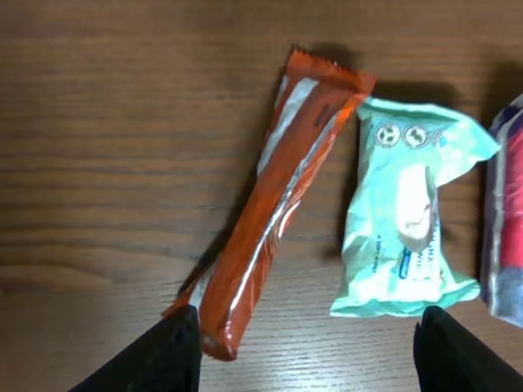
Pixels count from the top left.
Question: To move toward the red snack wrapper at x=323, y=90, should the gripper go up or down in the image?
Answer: Up

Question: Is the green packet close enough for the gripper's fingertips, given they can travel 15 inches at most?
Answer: Yes

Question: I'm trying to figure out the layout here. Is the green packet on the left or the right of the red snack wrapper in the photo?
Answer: Right

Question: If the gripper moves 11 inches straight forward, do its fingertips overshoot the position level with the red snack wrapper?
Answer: Yes

